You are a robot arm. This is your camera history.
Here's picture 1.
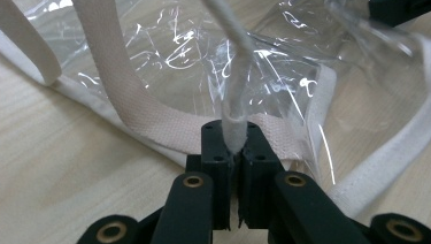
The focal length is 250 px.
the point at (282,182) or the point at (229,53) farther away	The point at (229,53).
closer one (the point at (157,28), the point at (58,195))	The point at (58,195).
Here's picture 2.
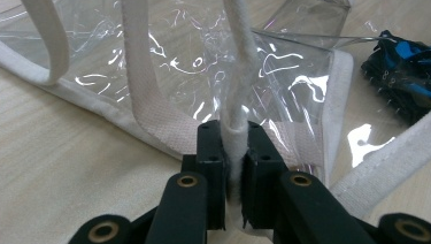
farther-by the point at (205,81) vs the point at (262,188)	3 in.
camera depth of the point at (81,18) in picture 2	7 in.
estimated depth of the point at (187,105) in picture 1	6 in.
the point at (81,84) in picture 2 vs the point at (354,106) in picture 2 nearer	The point at (81,84) in picture 2.
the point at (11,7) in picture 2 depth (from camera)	6 in.
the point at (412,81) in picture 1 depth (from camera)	8 in.
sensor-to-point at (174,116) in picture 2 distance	5 in.
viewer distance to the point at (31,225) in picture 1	4 in.
